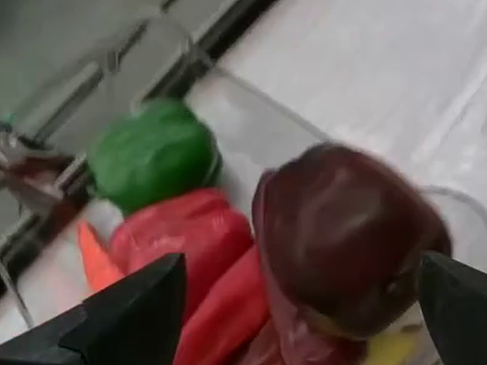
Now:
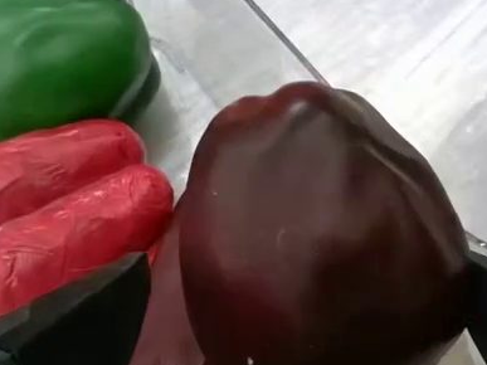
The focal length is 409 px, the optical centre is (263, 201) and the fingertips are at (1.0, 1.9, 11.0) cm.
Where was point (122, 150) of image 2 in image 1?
[214, 203]
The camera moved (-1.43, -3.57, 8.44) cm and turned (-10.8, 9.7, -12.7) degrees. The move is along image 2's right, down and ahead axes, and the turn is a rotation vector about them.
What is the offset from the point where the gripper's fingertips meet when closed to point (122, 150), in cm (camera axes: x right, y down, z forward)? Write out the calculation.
Same point in image 1: (214, 203)
Lens distortion: small
Corrected for the turn = (214, 203) rotated by (10.8, -9.7, 12.7) degrees = (150, 105)
Disparity in y = 105 - 150 = -45 px
Pixels from centre = 105 - 201 = -96 px
Depth = (focal length * move down - pixels from centre * move ahead) / disparity = (409 * (-3.57) - (-96) * 8.44) / (-45) = (-1460.13 - (-810.24)) / (-45) = -649.89 / (-45) = 14.4 cm
Right of the camera = (x - centre x) * depth / focal length = (122 - 263) * 14.4 / 409 = -5.0 cm
Down from the camera = (y - centre y) * depth / focal length = (150 - 201) * 14.4 / 409 = -1.8 cm
From the fingertips = (right, down, depth) - fingertips = (-5.0, -1.8, 14.4) - (1.0, 1.9, 11.0) = (-6.0, -3.7, 3.4) cm
Between the fingers? no
